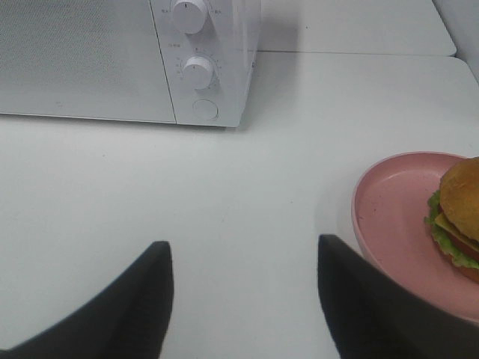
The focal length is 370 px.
<question>Relative to the burger at <457, 212>, is the gripper on the right? (Y/N)</question>
<answer>N</answer>
<question>Does forward motion of 30cm put the gripper's fingertips on the far side of the point level with the burger at <457, 212>? (Y/N)</question>
<answer>Y</answer>
<question>Please indicate whether the pink plate at <389, 224> is to the right or left of the gripper jaws in the image.</question>
<answer>Right</answer>
<question>Would going 20cm forward leave the gripper's fingertips short of the pink plate at <389, 224>? (Y/N)</question>
<answer>Y</answer>
